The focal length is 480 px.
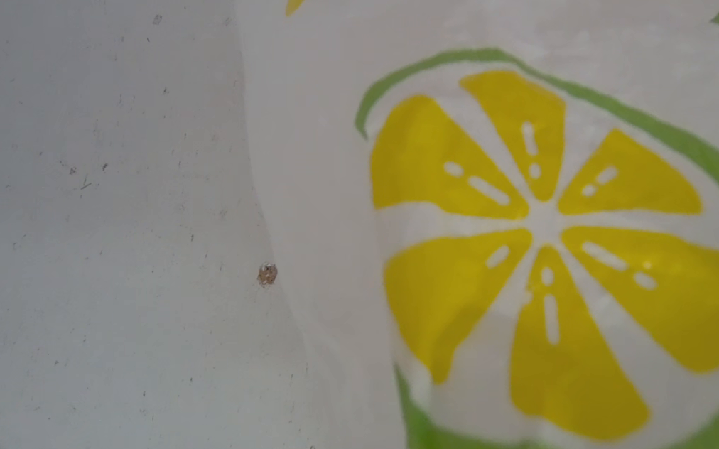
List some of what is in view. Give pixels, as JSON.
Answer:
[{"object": "bag", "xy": [589, 260]}]

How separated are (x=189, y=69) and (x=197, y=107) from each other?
2.4 cm

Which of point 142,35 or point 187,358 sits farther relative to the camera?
point 142,35

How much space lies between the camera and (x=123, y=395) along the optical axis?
268mm

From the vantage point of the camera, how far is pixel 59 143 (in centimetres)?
28.8

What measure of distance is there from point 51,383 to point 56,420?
0.055ft

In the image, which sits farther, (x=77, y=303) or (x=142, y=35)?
(x=142, y=35)

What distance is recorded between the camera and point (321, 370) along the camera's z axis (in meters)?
0.28

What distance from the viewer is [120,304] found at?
10.85 inches

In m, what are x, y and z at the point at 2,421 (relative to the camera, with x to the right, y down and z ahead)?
(-0.167, 0.087, 0.260)

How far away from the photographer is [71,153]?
288 millimetres

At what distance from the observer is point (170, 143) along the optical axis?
29.5cm

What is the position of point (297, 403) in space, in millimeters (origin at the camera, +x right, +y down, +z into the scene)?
(-31, 92, 276)

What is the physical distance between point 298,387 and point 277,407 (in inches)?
0.56

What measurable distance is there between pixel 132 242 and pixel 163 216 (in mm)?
20

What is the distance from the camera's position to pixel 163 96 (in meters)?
0.30

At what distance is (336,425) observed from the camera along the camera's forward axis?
26.9 cm
